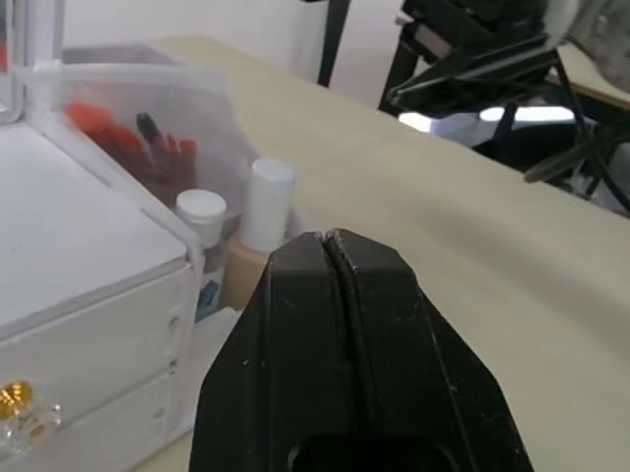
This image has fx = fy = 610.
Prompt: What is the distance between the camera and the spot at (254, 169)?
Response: 31.1 cm

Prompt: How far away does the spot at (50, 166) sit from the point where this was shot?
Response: 26.5 cm

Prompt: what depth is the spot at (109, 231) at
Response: 23.6 cm

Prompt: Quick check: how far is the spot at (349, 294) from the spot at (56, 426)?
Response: 17.5 cm

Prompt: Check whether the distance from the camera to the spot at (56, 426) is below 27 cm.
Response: yes

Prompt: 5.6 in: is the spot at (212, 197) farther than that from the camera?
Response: yes

